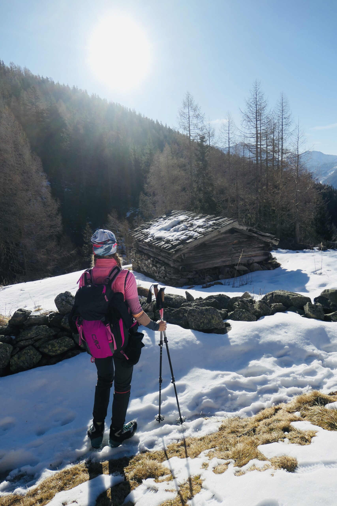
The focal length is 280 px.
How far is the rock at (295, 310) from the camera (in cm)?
597.7
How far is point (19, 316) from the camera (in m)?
4.70
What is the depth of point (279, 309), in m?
6.05
